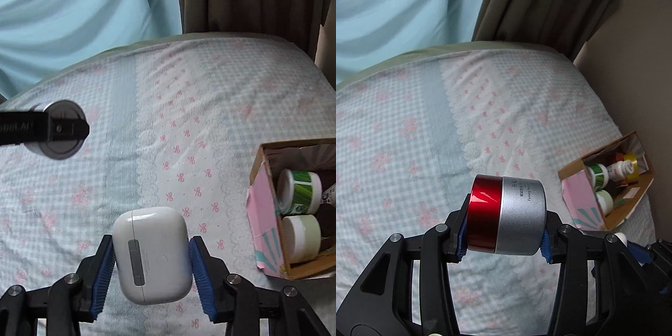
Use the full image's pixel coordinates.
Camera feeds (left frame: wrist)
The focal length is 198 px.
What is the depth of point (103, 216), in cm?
35.2
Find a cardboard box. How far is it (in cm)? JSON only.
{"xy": [312, 269], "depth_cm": 15.8}
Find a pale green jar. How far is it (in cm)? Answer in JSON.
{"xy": [302, 237], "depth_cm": 19.4}
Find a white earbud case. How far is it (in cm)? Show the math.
Pixel: (153, 254)
Edge pixels: (116, 261), (188, 250)
Apparent size = sqrt((188 - 116)^2 + (261 - 250)^2) = 73 px
Physical size: about 4.1 cm
Distance = focal length * physical size / apparent size = 198 * 4.1 / 73 = 11.1 cm
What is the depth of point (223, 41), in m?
0.456
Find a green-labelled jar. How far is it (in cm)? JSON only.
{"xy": [300, 192], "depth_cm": 21.5}
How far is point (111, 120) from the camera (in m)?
0.435
